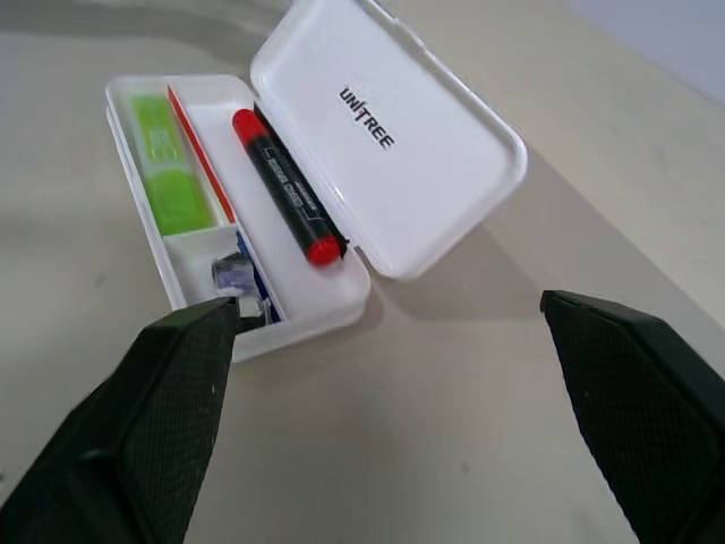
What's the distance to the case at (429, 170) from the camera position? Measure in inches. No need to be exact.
8 inches

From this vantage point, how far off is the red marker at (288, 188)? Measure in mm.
241 millimetres

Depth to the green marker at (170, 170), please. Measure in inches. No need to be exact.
9 inches

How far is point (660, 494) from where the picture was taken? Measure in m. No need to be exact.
0.06 metres

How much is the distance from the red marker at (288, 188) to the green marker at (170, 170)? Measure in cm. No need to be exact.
6 centimetres

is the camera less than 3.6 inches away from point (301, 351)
no

